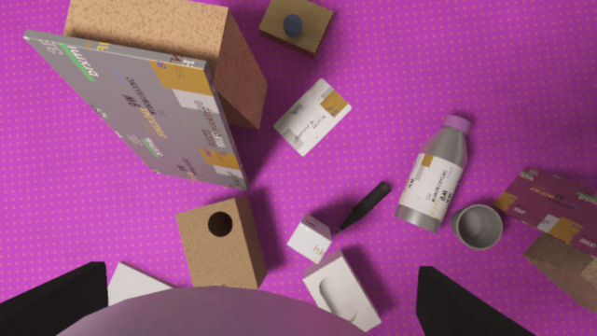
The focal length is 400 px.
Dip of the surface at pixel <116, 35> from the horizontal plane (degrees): 0
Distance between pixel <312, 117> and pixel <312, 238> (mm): 183
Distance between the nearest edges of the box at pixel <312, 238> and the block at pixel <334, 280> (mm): 17
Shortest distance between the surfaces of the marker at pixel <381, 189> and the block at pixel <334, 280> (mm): 18
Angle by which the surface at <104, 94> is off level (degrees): 72
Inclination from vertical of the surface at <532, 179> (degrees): 30
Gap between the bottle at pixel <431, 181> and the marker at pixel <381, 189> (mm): 13
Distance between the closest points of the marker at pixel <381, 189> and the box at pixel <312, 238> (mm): 9
